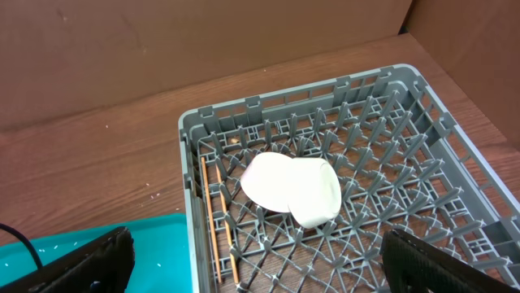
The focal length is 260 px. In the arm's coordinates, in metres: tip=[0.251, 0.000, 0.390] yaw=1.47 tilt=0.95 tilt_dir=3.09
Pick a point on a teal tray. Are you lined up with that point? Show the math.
Teal tray: at (161, 273)
Spot straight below the gripper: (274, 284)
Error right in the image ≈ -0.199 m
Error up in the image ≈ 0.017 m
Image right, in the arm's axes = (cos(yaw), sin(yaw)) = (cos(1.47), sin(1.47)) = (0.101, 0.995)
Image up, in the arm's axes = (-sin(yaw), cos(yaw)) = (-0.995, 0.101)
Move = error right · image right + error up · image up = -0.199 · (0.101, 0.995) + 0.017 · (-0.995, 0.101) = (-0.037, -0.196) m
Target = tip + move = (0.251, 0.000) + (-0.037, -0.196) = (0.214, -0.196) m
Length of the move = √((-0.037)² + (-0.196)²) = 0.199 m
Lined up (within 0.02 m)? 0.199 ≥ 0.02, so no
